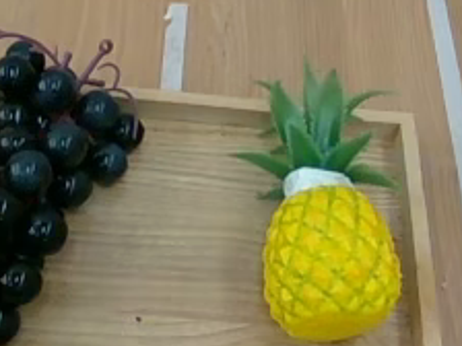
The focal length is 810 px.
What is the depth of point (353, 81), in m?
0.470
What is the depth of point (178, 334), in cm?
36.6
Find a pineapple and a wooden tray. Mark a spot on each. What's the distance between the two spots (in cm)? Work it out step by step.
Pineapple: pixel (328, 252), depth: about 32.8 cm
Wooden tray: pixel (151, 314), depth: about 37.1 cm
Offset across the image: about 8.1 cm
Depth offset = 37.1 - 32.8 = 4.3 cm
Straight-line distance = sqrt(offset across the image^2 + depth offset^2) = sqrt(8.1^2 + 4.3^2) = 9.2 cm
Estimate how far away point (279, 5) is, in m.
0.502
